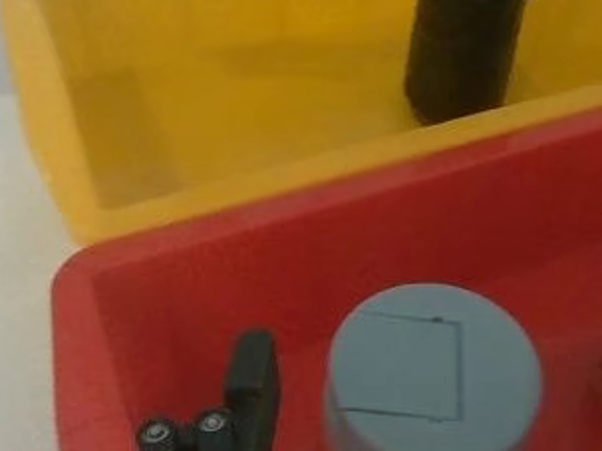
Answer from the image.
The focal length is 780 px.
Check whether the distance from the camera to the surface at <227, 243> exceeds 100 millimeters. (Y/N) Y
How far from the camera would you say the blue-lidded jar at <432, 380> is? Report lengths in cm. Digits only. 17.7
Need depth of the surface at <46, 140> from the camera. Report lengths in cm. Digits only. 25.8
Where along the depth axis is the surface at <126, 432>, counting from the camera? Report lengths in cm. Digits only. 18.7
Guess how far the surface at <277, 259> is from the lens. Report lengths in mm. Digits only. 238
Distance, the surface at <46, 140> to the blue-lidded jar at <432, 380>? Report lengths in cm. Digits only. 14.9
